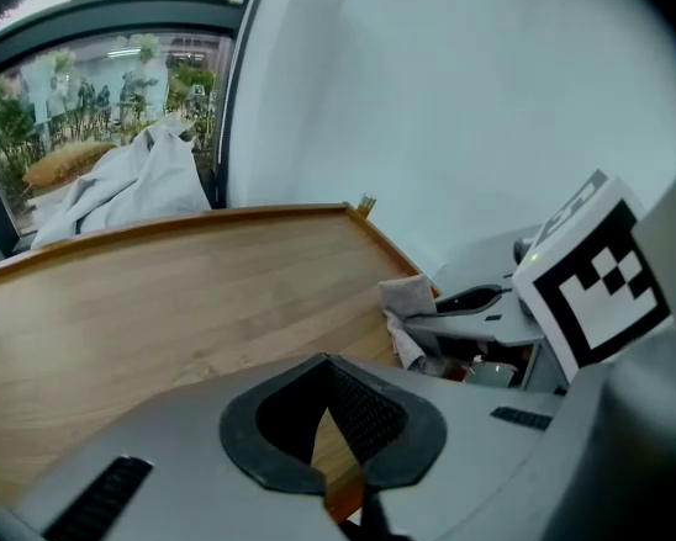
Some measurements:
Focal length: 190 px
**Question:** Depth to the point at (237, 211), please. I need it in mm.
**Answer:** 200

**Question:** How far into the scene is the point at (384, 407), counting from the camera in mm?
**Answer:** 64

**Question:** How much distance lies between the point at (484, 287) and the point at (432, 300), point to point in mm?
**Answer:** 48

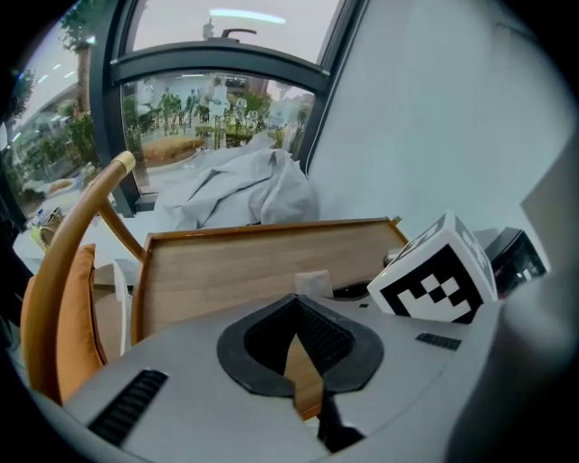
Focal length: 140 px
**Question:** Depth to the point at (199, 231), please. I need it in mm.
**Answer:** 203

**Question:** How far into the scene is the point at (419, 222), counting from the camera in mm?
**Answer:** 344

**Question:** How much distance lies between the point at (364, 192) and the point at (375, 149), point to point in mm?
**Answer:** 173

